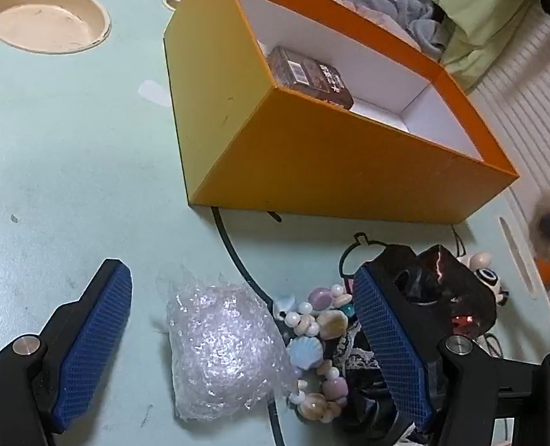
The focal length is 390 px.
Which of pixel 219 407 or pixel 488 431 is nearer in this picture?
pixel 488 431

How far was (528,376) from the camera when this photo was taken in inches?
2.79

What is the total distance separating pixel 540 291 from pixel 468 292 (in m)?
0.290

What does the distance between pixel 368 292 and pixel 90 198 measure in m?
0.103

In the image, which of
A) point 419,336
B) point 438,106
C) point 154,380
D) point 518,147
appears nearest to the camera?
point 419,336

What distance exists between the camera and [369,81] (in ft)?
0.977

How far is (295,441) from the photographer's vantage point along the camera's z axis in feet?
0.423

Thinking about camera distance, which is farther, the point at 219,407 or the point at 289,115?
the point at 289,115

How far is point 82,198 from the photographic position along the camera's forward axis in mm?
131

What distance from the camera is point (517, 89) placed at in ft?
2.839

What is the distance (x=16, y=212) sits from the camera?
112mm

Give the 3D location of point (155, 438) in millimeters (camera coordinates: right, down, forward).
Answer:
(-35, 69, 103)

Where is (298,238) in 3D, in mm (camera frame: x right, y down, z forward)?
(11, 7, 186)

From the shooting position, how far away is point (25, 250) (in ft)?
0.355

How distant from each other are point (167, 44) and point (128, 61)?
0.031 meters

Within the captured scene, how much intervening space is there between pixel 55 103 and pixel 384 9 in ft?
4.016

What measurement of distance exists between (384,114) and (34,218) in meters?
0.295

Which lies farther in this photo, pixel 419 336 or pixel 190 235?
pixel 190 235

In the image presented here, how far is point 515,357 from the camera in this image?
0.838 ft

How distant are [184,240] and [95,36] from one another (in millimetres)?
130

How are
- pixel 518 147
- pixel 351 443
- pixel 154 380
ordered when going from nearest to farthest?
pixel 154 380
pixel 351 443
pixel 518 147

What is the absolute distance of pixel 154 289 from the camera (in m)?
0.131

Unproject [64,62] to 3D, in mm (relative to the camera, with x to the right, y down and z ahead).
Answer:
(-103, -77, 157)
